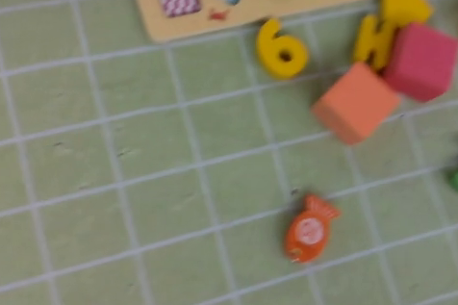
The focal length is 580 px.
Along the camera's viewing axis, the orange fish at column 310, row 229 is 36 centimetres out.
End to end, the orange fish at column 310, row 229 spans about 4 centimetres.
